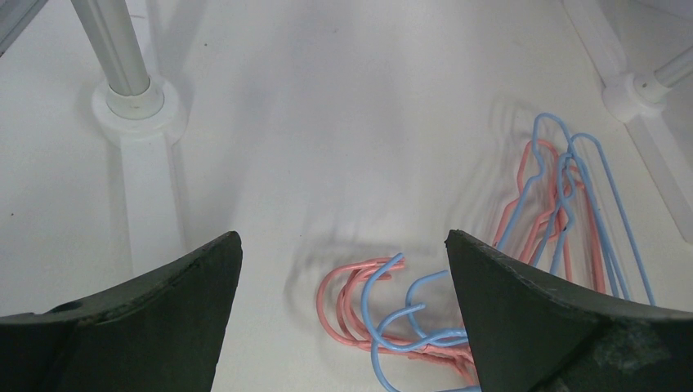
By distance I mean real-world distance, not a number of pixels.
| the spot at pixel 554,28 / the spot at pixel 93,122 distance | 0.52 m |
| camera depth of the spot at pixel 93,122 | 0.26 m |
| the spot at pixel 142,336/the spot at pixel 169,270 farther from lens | the spot at pixel 169,270 |
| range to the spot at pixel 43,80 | 0.27 m |
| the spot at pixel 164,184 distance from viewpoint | 0.24 m |
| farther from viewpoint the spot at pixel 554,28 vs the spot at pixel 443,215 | the spot at pixel 554,28 |
